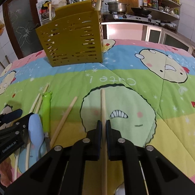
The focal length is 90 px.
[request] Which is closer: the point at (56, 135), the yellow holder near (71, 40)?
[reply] The point at (56, 135)
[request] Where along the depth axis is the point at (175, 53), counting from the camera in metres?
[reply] Roughly 0.22 m
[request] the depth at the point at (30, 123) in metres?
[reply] Roughly 0.12 m
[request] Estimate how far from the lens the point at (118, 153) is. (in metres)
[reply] Roughly 0.06 m
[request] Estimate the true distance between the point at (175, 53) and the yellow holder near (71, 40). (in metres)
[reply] Roughly 0.35 m
